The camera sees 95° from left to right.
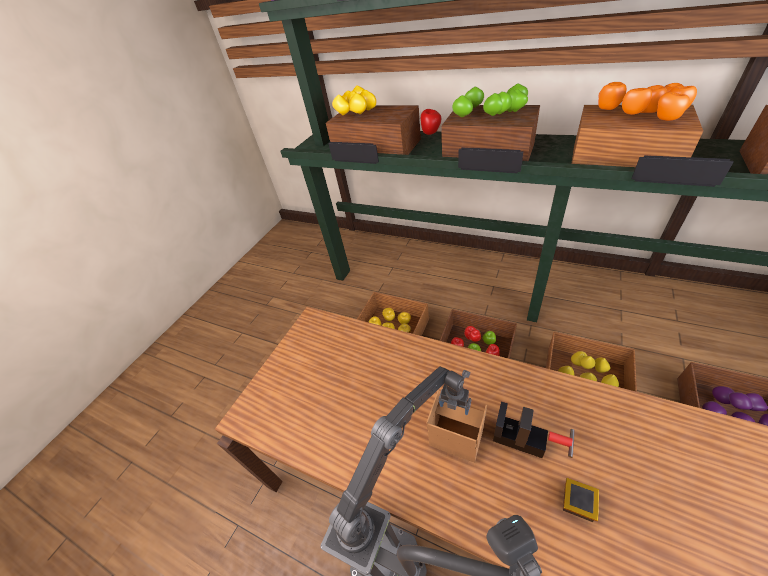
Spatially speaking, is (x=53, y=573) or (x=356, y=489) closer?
(x=356, y=489)

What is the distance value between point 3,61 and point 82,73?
1.347 ft

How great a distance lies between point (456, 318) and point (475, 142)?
139.4 centimetres

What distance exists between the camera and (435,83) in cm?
278.0

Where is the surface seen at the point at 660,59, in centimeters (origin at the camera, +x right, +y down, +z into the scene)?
(158.9, -131.3, 202.8)

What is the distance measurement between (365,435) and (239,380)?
1.640m

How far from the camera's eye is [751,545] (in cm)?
118.3

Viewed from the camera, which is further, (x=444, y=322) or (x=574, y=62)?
(x=444, y=322)

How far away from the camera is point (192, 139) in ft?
10.679

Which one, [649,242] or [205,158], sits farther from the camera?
[205,158]

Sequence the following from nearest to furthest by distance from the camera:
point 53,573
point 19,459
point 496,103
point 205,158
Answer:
point 496,103 → point 53,573 → point 19,459 → point 205,158

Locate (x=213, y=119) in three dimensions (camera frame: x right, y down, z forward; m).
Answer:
(-1.647, -1.627, 3.409)

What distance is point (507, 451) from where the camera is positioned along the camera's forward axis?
1.496 metres

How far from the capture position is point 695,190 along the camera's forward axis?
5.520ft

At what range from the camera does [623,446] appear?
57.04 inches

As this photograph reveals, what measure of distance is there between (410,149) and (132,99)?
2250 mm

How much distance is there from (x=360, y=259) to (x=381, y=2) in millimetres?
2314

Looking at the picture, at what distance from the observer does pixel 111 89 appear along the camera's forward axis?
102.70 inches

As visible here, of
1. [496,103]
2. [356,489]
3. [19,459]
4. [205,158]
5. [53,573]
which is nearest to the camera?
[356,489]

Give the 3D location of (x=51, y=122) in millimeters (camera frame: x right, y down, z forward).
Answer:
(-2204, -1097, 2340)

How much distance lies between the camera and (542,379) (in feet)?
5.595

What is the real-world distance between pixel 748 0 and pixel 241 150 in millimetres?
3951

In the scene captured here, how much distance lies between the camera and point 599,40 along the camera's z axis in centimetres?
222.0
